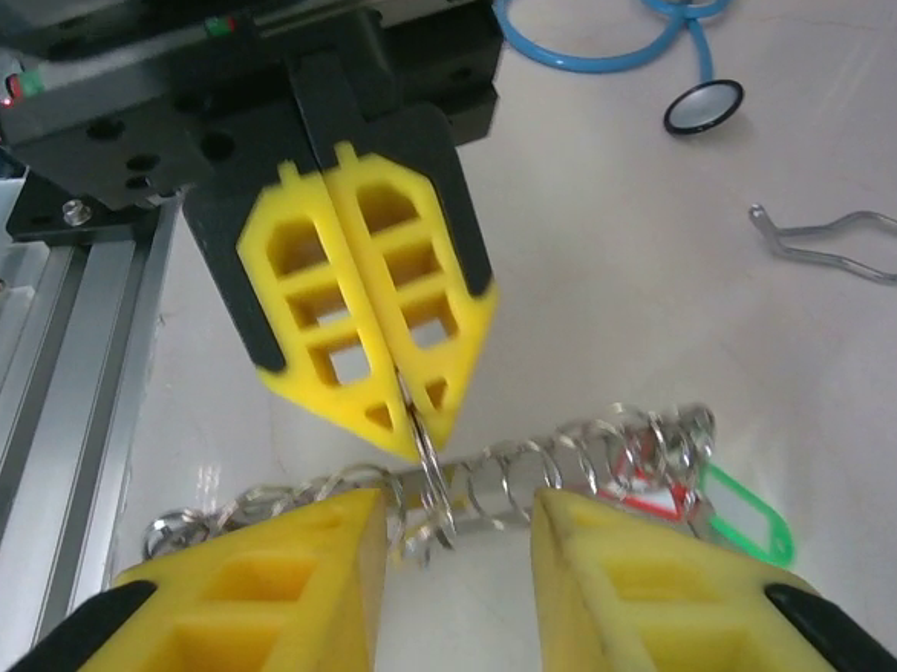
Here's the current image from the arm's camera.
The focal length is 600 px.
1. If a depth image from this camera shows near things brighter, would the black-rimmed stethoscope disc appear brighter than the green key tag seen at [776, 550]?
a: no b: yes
a: no
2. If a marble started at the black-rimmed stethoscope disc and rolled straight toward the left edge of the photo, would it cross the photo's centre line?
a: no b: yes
b: yes
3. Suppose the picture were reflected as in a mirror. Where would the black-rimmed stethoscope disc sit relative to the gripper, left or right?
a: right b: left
b: left
